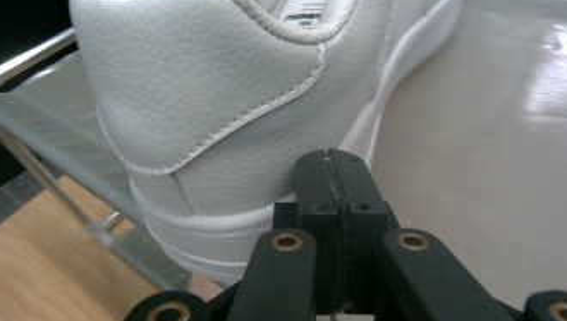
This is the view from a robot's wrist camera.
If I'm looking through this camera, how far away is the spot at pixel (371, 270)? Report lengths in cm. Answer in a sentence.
I'd say 8.0 cm.

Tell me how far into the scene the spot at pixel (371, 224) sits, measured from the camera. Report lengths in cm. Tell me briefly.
8.0 cm from the camera.

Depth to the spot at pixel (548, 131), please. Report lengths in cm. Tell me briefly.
About 17.6 cm from the camera.

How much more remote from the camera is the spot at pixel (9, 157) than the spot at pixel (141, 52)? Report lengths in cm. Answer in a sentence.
The gap is 109.6 cm.

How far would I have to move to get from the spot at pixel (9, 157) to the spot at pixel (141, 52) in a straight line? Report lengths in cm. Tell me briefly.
About 137.1 cm.

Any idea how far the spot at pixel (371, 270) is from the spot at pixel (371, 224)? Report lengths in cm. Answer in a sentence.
It comes to 1.0 cm.

